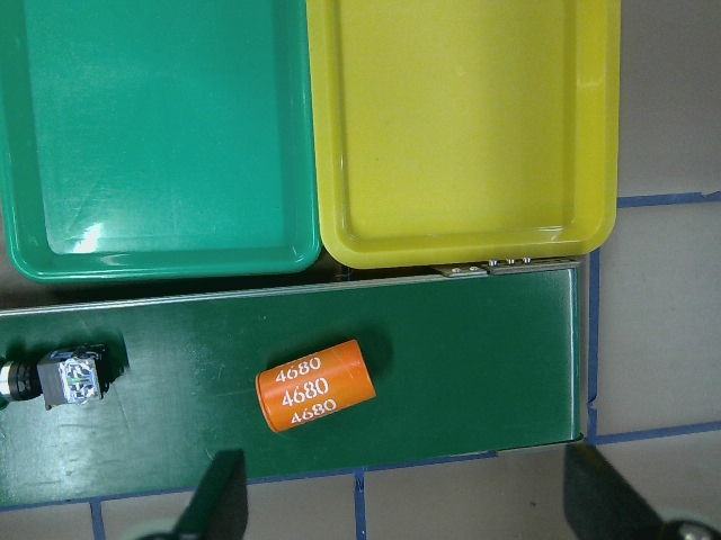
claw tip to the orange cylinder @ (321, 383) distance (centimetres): 23.0
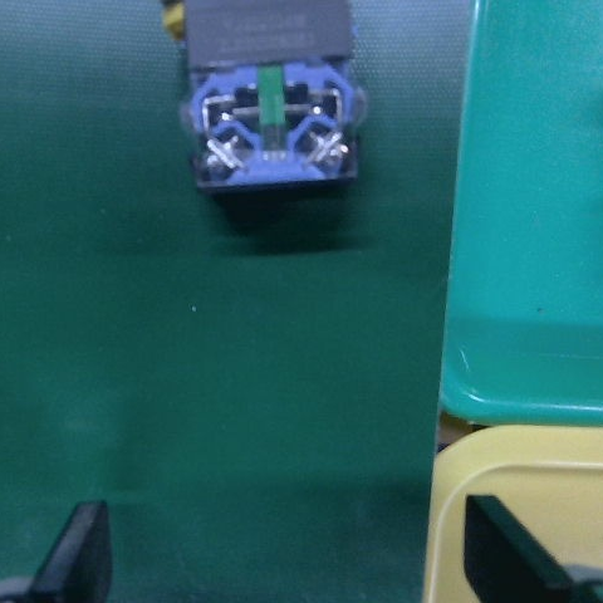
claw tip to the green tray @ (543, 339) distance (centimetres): 12.5
